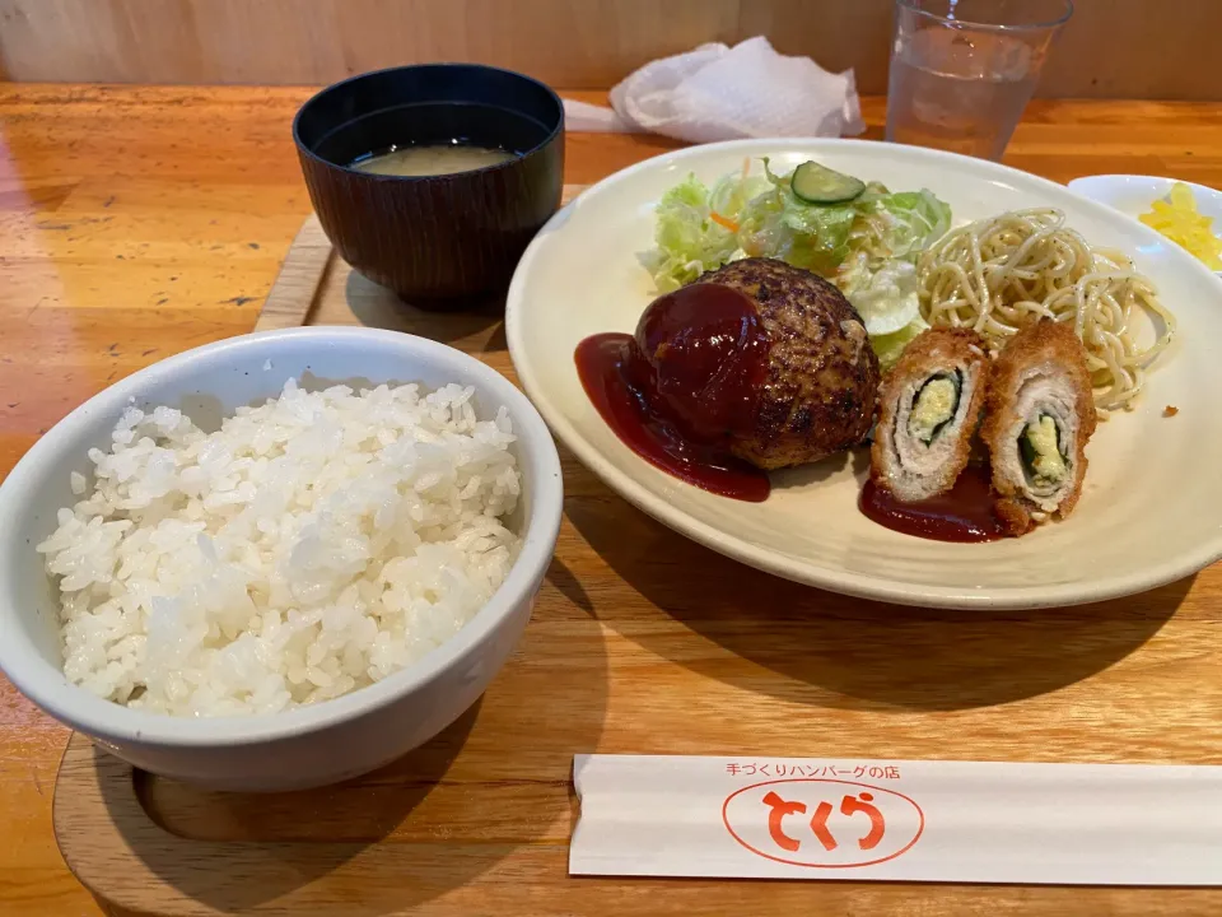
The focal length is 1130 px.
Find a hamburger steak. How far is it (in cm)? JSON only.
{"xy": [802, 366], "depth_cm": 38.8}
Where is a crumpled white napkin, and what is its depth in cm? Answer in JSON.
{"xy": [727, 96], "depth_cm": 61.6}
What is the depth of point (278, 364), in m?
0.354
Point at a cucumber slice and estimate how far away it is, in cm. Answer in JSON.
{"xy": [824, 185], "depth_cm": 48.9}
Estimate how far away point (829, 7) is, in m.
0.651
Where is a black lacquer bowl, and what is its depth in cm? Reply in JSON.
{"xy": [433, 209], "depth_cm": 42.3}
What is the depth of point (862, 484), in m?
0.397
